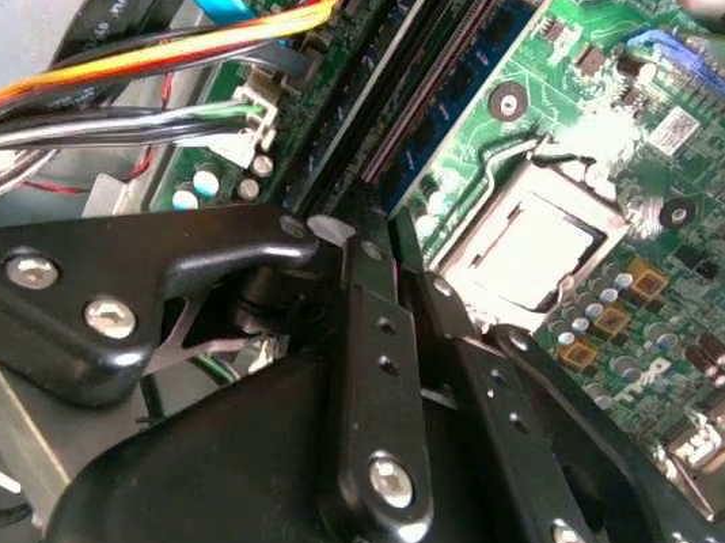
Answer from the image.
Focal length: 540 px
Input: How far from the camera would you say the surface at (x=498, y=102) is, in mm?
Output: Around 163 mm.
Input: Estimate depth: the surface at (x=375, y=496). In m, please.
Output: It's 0.065 m away.
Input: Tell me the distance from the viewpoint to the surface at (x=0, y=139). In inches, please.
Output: It's 4.1 in away.
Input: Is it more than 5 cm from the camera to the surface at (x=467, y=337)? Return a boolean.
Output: True
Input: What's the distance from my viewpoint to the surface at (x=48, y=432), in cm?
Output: It's about 6.5 cm away.
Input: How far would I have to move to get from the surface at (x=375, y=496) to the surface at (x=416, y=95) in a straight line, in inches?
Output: About 4.7 in, straight-line.
